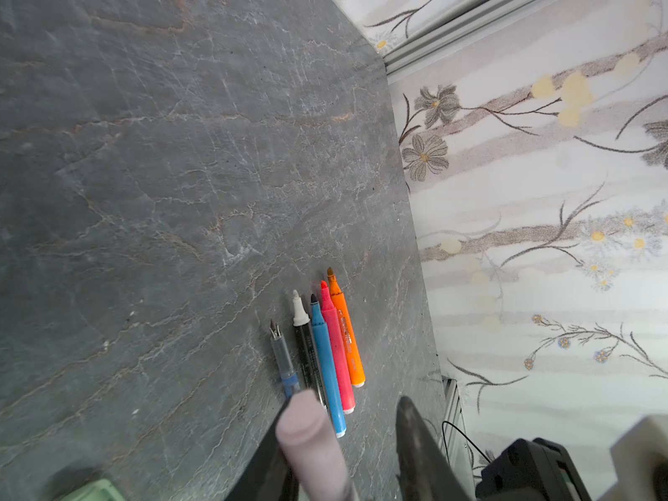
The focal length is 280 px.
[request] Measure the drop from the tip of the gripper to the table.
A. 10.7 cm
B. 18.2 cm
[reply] A
